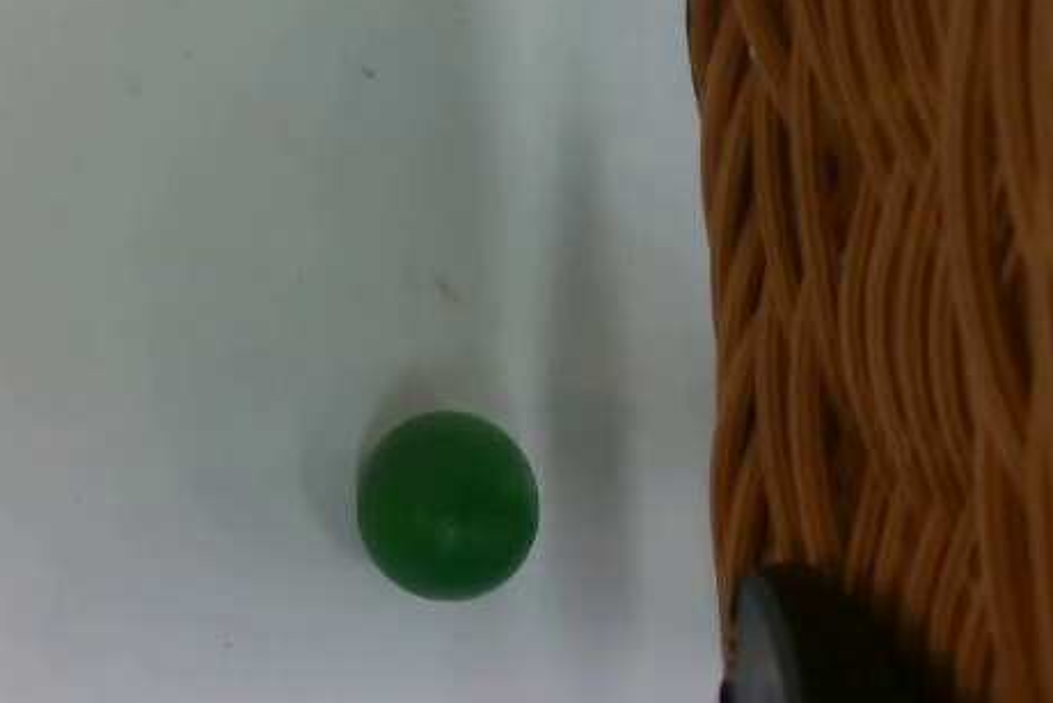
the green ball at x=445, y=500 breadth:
1.7 in
